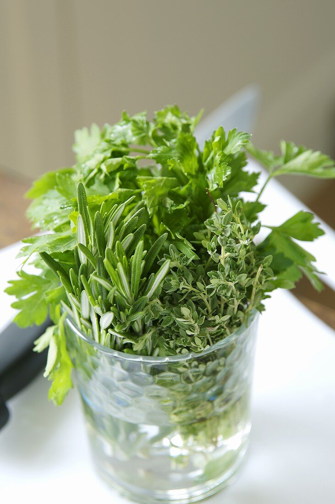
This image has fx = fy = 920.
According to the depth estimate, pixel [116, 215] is 36 cm from the camera.
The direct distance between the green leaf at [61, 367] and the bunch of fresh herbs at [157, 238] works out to 9 cm.
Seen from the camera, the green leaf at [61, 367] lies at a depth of 42 cm.
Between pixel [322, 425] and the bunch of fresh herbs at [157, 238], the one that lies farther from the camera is pixel [322, 425].
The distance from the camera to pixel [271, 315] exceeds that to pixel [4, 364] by 7 cm.
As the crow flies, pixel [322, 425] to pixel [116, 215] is 19 cm.
